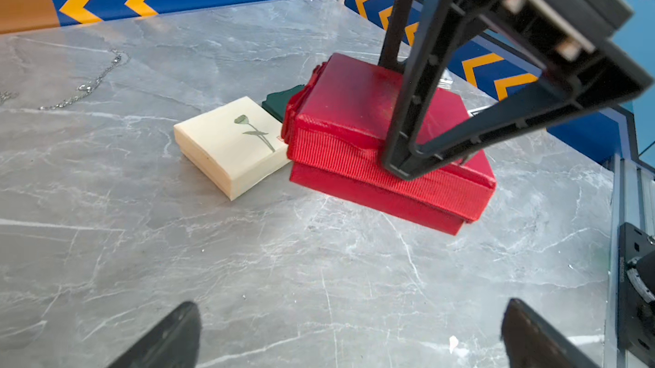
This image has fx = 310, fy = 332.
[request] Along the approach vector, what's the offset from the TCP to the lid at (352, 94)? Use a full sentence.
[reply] The forward offset of the lid at (352, 94) from the gripper's fingertips along the gripper's pointing direction is 8 cm.
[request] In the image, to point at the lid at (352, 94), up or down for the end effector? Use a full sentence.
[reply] For pointing at the lid at (352, 94), the required shift in the wrist image is up.
